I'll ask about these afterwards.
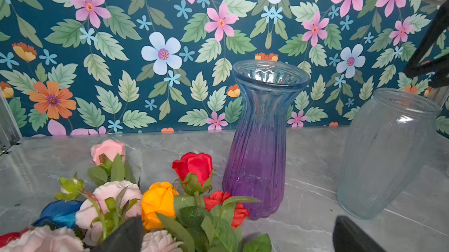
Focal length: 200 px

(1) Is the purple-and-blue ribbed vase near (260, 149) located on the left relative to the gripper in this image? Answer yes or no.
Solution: no
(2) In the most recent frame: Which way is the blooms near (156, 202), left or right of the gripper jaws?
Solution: left
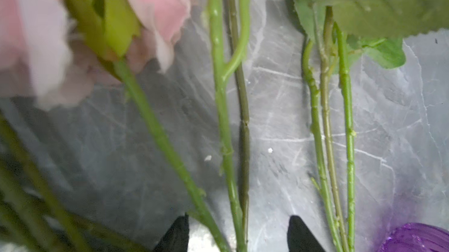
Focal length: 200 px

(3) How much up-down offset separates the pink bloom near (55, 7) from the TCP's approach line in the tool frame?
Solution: 0.087 m up
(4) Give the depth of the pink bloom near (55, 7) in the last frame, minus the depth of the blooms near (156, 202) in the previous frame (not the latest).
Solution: -0.241 m
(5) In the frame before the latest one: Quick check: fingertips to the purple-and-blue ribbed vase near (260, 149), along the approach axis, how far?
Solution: about 0.165 m
